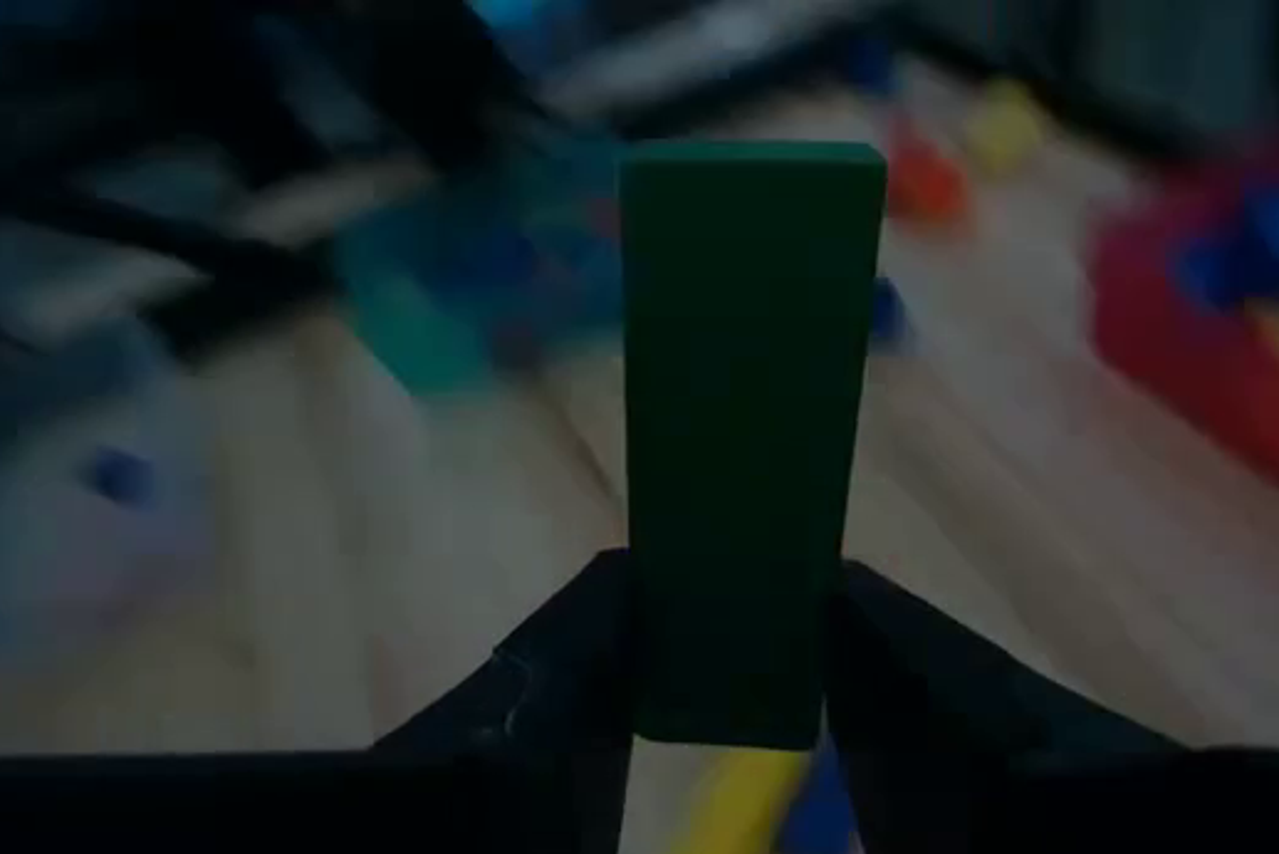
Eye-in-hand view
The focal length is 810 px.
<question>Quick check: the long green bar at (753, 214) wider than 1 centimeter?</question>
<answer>Yes.</answer>
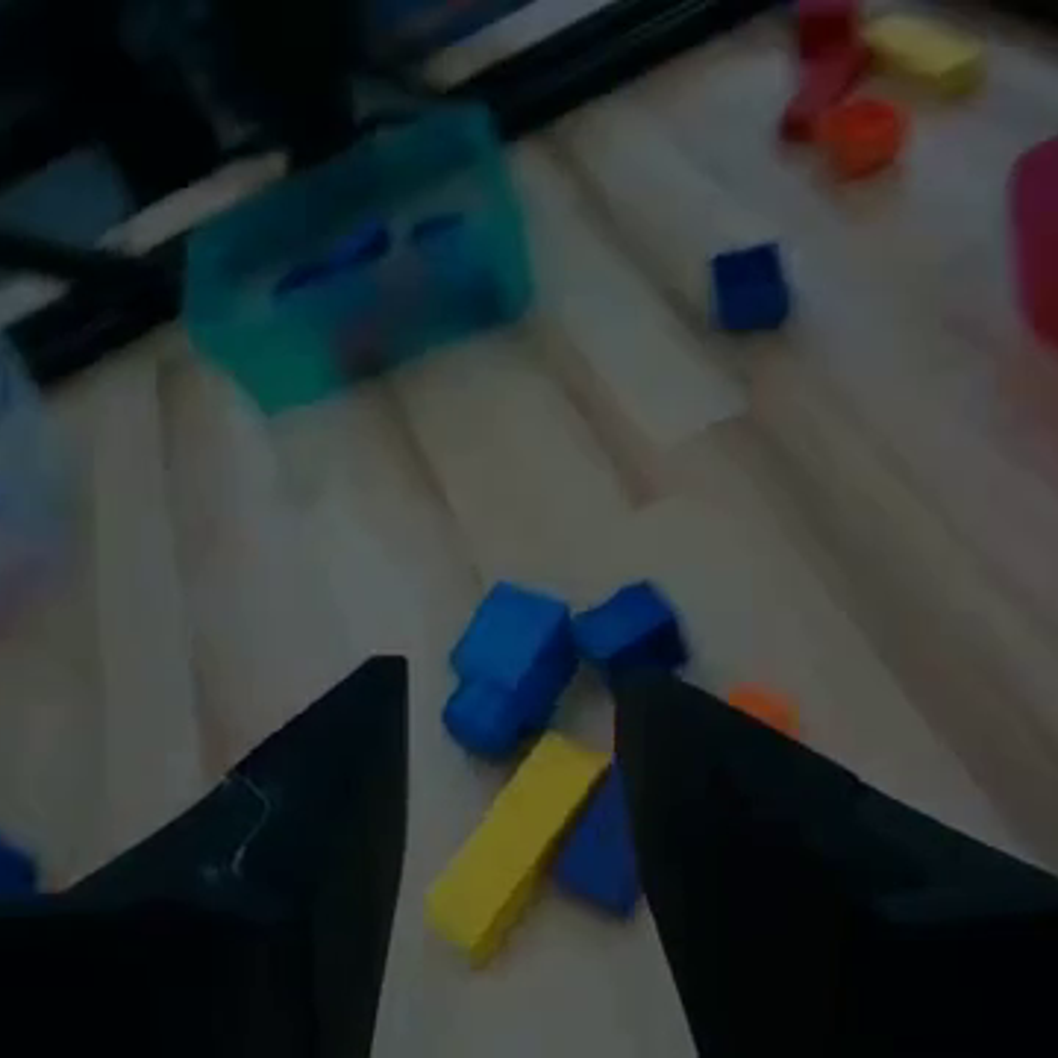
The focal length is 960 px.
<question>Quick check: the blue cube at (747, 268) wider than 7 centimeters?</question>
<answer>No.</answer>
